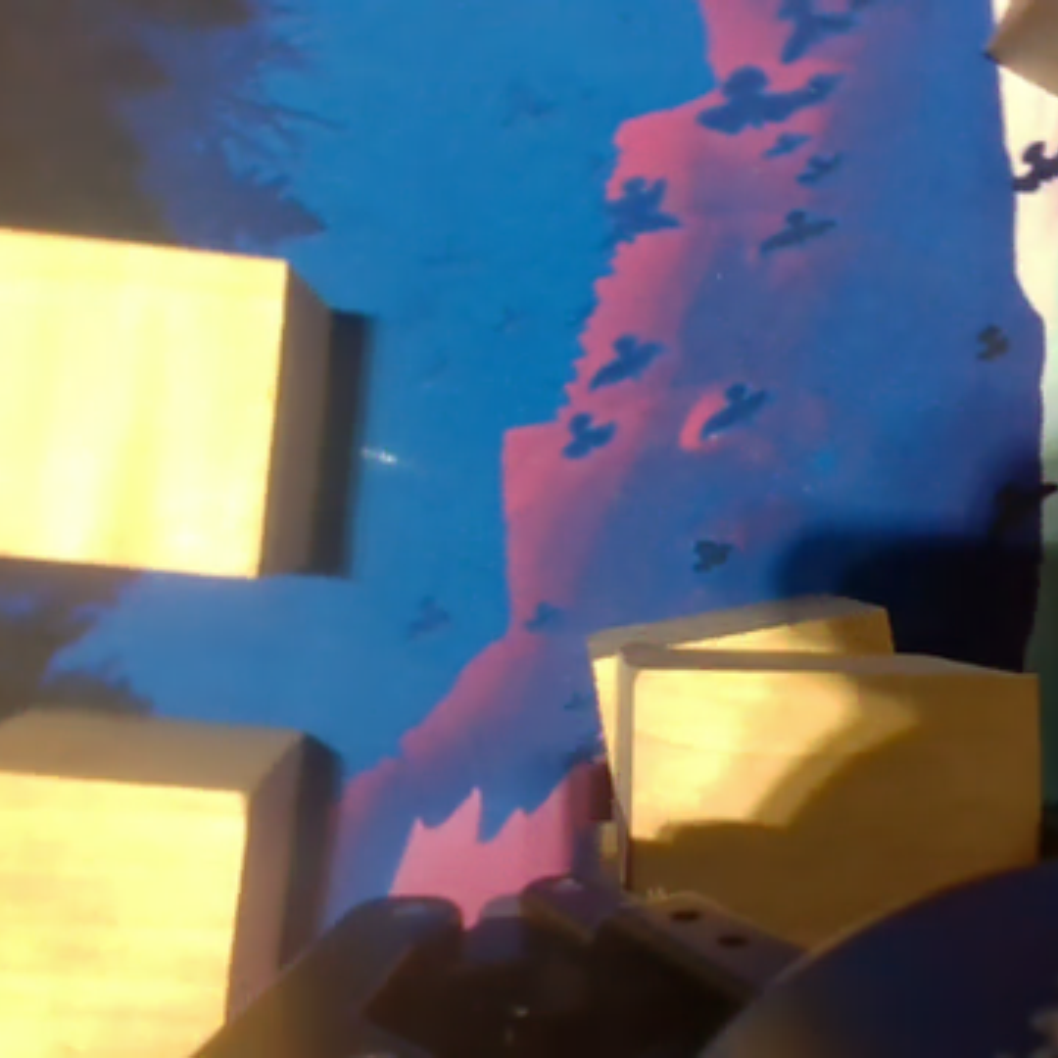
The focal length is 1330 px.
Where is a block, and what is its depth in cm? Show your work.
Pixel: (142, 351)
Edge pixels: (123, 565), (151, 249)
Span in the image = √((151 − 123)² + (565 − 249)²) = 317 px
True span ≈ 5.9 cm
Distance from the camera = focal length × true span ÷ span in the image = 1330 × 5.9 ÷ 317 = 24.8 cm
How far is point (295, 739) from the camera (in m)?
0.299
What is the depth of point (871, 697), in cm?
17.4
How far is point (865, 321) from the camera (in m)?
0.312
